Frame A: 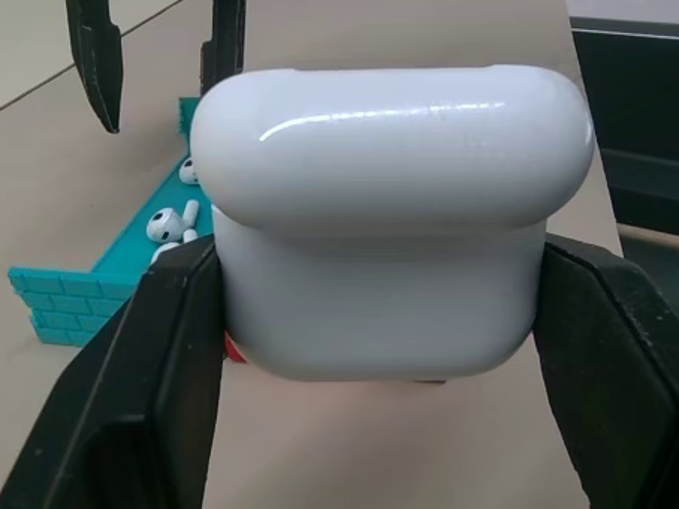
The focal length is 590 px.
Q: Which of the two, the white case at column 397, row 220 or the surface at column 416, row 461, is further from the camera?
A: The surface at column 416, row 461.
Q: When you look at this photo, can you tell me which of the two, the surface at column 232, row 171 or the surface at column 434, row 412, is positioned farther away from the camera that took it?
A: The surface at column 434, row 412.
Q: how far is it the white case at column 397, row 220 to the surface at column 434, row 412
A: 108 millimeters.
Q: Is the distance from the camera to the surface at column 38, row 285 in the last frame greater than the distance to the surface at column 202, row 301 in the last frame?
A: Yes.
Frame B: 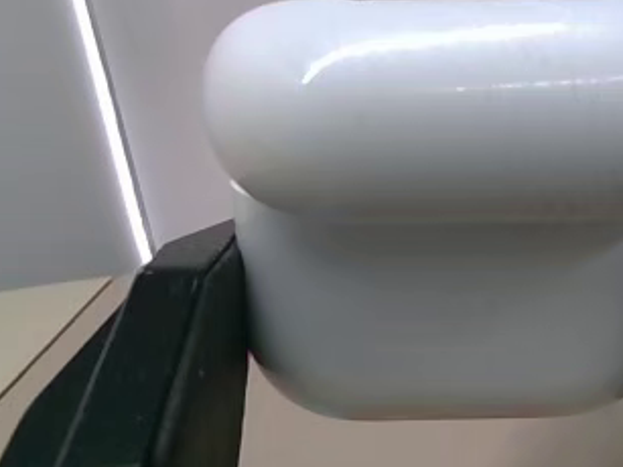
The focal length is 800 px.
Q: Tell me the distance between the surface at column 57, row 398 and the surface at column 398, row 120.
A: 37 millimeters.
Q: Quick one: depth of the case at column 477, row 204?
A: 73 millimeters.
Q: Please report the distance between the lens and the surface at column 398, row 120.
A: 69 millimeters.
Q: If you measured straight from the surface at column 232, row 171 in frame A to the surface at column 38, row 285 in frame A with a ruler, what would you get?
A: 148 millimeters.
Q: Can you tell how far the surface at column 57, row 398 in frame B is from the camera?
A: 67 millimeters.
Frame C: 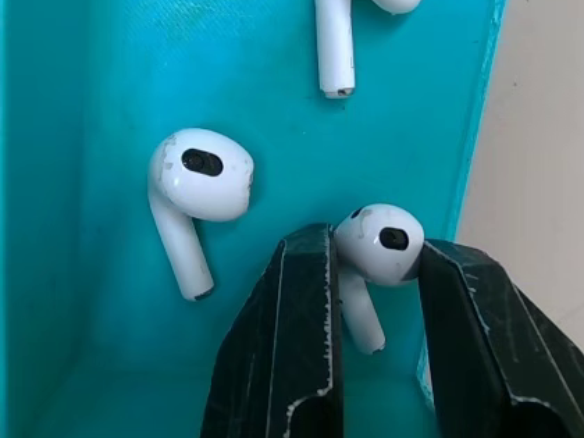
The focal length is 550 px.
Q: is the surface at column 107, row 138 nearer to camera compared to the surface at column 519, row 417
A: No.
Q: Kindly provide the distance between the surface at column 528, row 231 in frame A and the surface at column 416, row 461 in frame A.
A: 90 millimeters.
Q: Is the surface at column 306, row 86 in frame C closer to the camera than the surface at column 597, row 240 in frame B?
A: No.
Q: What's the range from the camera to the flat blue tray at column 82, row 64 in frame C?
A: 99 millimeters.
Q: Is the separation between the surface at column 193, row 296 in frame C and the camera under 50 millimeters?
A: No.
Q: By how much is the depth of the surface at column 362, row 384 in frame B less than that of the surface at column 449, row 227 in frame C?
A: 22 millimeters.
